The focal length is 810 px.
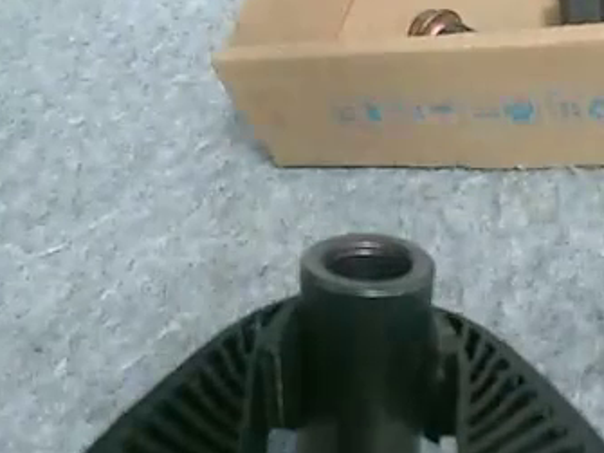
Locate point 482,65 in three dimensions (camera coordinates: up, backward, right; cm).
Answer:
(4.2, -20.9, 4.7)

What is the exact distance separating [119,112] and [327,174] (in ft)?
0.378

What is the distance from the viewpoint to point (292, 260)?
259 mm

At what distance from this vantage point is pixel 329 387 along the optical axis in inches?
4.61

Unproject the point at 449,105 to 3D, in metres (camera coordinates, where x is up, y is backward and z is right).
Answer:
(0.034, -0.227, 0.042)

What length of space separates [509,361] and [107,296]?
0.197 m

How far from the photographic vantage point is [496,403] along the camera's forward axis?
0.344 ft

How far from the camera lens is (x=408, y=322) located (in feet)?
0.369

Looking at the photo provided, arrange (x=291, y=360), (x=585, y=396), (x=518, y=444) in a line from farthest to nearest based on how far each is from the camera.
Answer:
(x=585, y=396), (x=291, y=360), (x=518, y=444)

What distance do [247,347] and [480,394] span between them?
0.033m

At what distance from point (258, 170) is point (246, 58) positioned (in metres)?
0.058

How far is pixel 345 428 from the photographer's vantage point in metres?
0.119

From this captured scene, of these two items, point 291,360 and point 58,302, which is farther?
point 58,302

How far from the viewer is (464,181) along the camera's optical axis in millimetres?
248

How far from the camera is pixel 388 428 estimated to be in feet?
0.389

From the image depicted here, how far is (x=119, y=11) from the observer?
0.401 metres

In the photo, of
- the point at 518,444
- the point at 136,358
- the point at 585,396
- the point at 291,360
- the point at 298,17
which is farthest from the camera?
the point at 298,17

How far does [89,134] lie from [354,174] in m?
0.132

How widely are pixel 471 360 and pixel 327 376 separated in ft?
0.067

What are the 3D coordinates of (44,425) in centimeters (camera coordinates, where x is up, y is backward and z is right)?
(-5.9, -26.3, -7.7)

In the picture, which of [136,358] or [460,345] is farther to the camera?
[136,358]

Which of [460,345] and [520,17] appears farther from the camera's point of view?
[520,17]

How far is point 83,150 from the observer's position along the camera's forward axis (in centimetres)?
34.3
